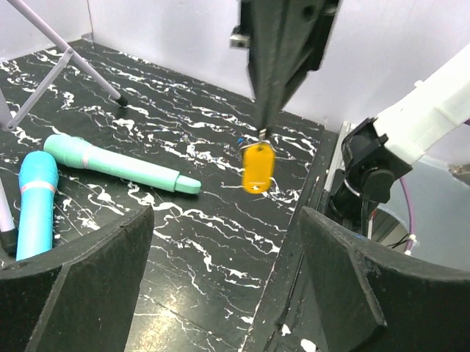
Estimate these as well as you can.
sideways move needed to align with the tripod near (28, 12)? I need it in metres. 0.266 metres to the left
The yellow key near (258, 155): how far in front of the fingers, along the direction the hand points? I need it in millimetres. ~68 millimetres
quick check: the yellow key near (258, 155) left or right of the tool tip right
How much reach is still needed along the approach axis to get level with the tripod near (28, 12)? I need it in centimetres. ~32.8 centimetres
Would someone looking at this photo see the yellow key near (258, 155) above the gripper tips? yes
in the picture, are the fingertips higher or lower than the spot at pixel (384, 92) lower
